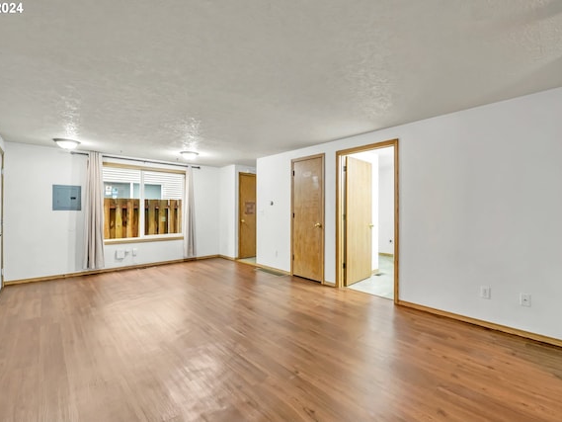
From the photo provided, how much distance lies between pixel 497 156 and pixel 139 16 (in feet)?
11.0

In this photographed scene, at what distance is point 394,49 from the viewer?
6.17ft

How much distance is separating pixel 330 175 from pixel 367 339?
2683 millimetres

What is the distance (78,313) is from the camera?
344 cm

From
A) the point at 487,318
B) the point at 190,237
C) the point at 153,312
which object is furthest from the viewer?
the point at 190,237

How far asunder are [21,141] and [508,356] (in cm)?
720

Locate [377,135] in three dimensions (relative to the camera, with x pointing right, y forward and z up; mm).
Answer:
(1409, 3862, 1085)

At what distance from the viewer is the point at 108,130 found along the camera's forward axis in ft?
13.1

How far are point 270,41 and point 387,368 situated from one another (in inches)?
102

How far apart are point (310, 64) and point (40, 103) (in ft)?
9.49

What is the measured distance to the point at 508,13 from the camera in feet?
4.92

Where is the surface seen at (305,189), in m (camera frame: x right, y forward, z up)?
(0.47, 4.97, 0.40)

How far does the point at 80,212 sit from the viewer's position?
542cm

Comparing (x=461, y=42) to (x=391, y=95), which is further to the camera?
(x=391, y=95)

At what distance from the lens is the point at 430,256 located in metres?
3.27

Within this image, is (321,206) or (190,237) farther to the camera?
(190,237)

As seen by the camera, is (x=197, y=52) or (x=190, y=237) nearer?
(x=197, y=52)

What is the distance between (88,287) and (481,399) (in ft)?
17.5

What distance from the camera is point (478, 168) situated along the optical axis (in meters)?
2.88

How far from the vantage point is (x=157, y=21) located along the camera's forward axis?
1.66 meters

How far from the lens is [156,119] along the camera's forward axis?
3.45 meters

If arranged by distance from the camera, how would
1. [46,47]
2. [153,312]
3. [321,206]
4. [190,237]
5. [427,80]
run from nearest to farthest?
1. [46,47]
2. [427,80]
3. [153,312]
4. [321,206]
5. [190,237]

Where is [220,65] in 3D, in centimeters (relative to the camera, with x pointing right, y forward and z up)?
(-47, 216, 114)
